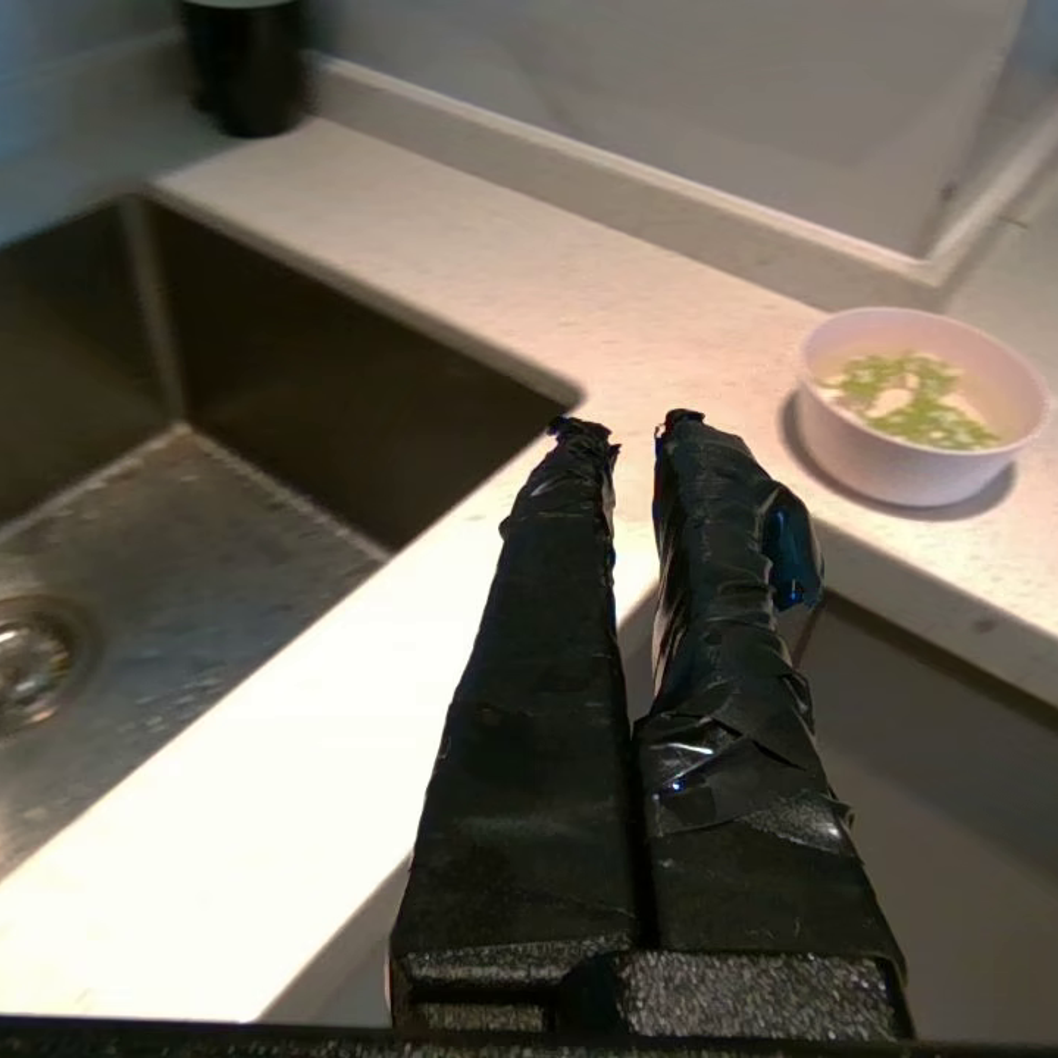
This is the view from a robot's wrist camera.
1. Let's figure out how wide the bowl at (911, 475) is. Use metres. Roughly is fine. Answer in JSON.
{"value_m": 0.11}
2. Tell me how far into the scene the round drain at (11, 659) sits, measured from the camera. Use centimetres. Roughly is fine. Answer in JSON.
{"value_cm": 63}
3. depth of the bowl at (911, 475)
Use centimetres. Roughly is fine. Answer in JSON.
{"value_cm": 44}
